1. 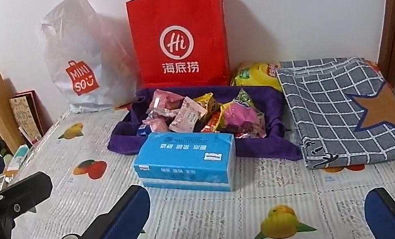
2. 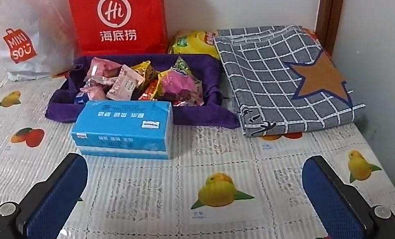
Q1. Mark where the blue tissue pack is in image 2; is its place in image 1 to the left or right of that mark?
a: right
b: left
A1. a

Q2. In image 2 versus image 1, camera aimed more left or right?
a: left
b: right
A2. b

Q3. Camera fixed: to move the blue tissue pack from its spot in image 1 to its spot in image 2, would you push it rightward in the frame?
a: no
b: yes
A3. a

